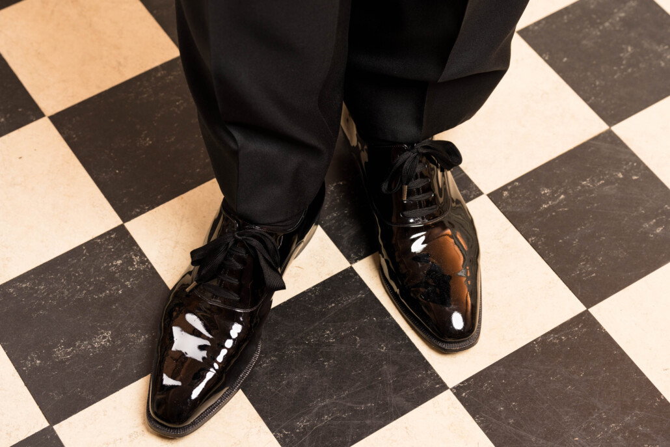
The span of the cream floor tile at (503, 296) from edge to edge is 164 mm.
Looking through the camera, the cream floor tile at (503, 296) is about 1024 mm away.
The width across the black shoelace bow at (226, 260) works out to 82 mm.
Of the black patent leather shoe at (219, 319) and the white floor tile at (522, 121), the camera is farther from the white floor tile.
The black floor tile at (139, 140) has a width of 152 mm.
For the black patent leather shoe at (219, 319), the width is 95 mm.
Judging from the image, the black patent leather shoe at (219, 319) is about 280 mm long.
